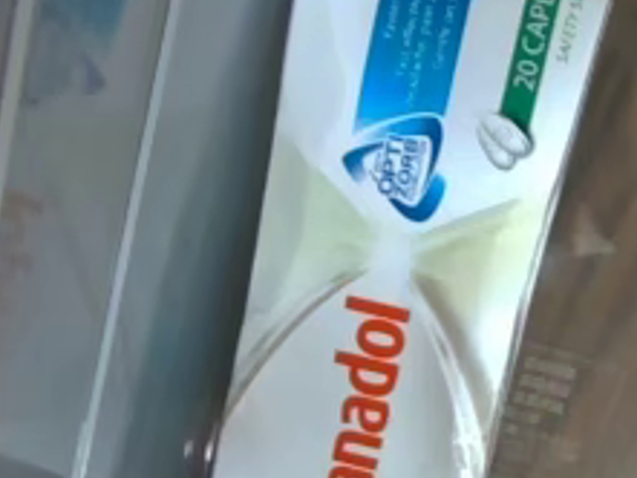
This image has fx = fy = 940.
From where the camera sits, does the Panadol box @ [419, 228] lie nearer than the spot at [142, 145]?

yes

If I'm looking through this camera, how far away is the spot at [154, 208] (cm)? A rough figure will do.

approximately 20 cm

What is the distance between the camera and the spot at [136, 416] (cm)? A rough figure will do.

approximately 22 cm

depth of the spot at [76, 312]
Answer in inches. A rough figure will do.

approximately 8 in

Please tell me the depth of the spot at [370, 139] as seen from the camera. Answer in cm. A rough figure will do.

approximately 16 cm

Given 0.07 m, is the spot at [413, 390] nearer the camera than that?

no

